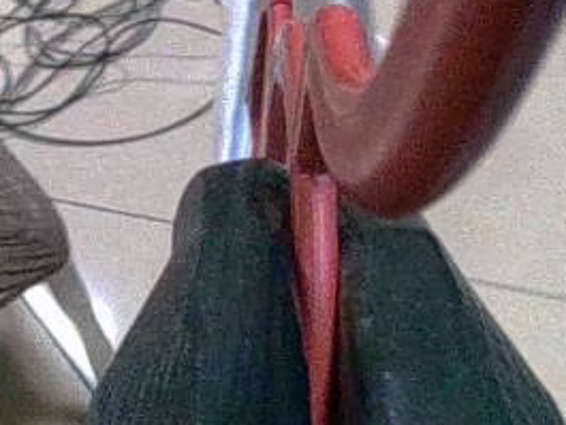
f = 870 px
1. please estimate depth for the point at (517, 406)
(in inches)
Close to 2.5 inches.
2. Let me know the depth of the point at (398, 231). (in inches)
Roughly 3.0 inches.
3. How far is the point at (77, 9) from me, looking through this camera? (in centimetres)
133.9 centimetres.
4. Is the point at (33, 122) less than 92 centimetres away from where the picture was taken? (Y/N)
N
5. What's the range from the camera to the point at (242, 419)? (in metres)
0.060 metres.
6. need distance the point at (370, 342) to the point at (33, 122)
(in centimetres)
~121.6 centimetres
